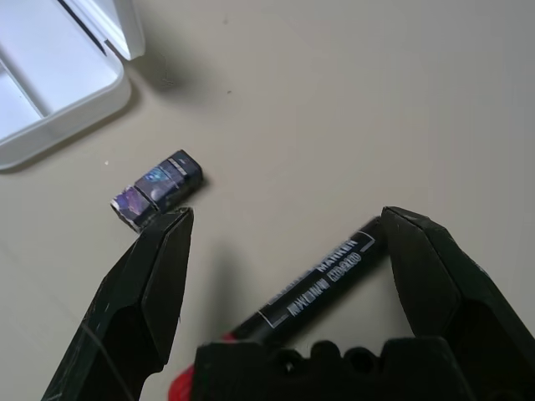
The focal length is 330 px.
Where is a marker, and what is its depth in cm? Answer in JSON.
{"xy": [313, 291], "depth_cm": 13.9}
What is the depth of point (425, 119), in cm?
20.1
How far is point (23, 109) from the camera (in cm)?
17.4
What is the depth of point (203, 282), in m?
0.150
